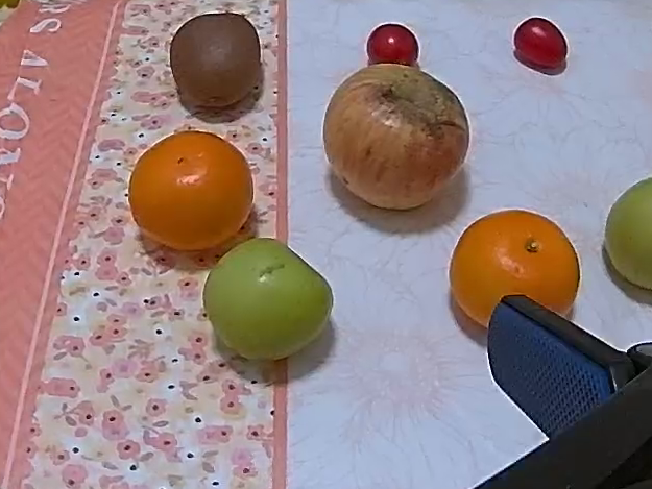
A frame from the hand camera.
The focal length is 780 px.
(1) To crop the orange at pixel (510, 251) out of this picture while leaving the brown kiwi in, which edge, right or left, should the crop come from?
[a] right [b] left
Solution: [a]
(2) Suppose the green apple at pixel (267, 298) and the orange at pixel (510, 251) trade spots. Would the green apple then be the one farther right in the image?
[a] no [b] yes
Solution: [b]
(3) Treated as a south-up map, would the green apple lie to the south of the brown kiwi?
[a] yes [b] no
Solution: [b]
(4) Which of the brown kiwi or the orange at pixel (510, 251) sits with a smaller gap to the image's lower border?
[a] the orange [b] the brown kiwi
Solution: [a]
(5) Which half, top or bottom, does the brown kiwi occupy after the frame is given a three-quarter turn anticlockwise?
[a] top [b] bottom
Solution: [a]
